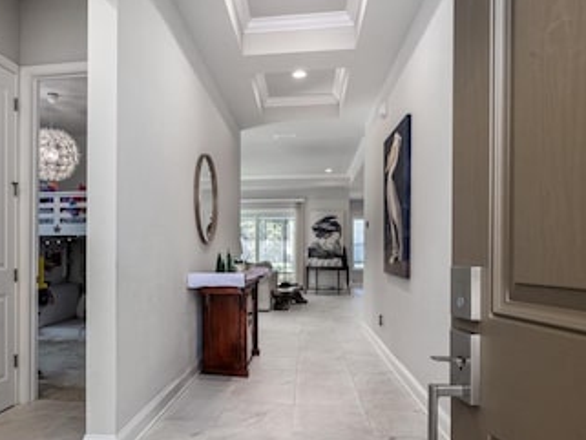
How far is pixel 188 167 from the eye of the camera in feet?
12.3

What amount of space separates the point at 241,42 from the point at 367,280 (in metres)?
3.43

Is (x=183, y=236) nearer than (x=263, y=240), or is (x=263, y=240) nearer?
(x=183, y=236)

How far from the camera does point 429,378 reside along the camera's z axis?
290cm

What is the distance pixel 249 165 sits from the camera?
31.7ft

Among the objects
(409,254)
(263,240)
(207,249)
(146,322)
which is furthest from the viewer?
(263,240)

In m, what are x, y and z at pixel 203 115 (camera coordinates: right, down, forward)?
(-0.89, -0.96, 4.24)

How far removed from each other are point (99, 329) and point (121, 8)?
1690mm

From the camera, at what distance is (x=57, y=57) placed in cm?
314

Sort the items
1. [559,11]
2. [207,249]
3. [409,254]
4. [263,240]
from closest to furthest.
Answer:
1. [559,11]
2. [409,254]
3. [207,249]
4. [263,240]

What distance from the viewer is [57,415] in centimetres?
273

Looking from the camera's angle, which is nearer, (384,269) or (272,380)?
(272,380)

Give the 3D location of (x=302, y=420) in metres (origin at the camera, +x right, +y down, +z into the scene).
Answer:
(0.04, 1.30, 2.78)

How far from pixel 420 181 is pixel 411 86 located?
823mm

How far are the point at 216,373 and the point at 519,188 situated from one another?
3575mm

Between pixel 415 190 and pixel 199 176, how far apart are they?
187 centimetres

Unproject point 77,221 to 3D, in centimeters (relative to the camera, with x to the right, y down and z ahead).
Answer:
(-247, 3, 479)

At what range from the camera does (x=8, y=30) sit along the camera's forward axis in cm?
304

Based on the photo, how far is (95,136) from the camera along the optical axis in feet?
7.40

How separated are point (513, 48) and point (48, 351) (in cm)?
555

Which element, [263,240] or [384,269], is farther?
[263,240]

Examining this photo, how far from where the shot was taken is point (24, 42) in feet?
10.4

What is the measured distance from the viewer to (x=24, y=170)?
3069mm
